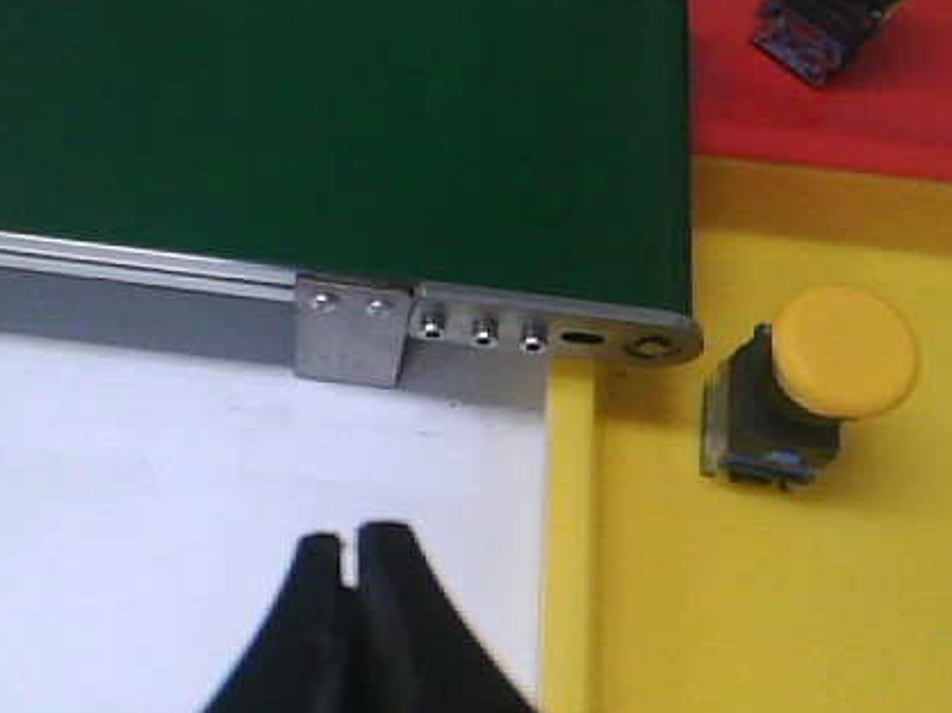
With columns numbered from the right edge, is the column shift that would bring the yellow tray at (825, 673) to the centre negative or positive?
positive

What sign is the yellow button at (846, 354)'s horizontal offset from centre if leftward counts as positive, negative or positive?
negative

